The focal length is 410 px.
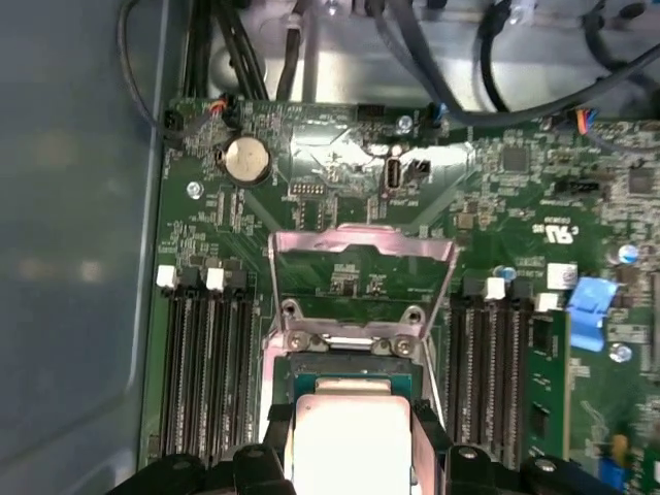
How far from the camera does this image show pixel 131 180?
0.167 m

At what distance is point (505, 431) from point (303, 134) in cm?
15.9

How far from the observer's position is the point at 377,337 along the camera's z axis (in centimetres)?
17.7

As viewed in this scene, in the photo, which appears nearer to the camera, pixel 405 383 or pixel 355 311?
pixel 405 383

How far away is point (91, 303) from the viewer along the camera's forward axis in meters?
0.144

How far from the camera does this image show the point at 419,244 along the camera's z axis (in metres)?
0.184

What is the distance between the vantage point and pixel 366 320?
0.182 m

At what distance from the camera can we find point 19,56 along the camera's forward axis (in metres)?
0.106

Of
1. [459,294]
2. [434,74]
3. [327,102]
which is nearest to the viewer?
[434,74]

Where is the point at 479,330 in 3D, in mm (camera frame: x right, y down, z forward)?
(66, 34, 178)

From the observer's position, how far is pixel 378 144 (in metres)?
0.188

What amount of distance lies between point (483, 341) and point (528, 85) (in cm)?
13.0

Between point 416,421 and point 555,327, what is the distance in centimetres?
6.6

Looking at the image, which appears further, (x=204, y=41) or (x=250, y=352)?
(x=204, y=41)

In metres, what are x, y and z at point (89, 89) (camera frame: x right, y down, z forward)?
(-0.080, -0.054, 0.135)

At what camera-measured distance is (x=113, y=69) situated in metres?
0.149

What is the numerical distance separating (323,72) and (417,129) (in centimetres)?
5.8

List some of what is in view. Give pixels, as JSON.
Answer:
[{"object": "cpu cover", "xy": [362, 241]}]
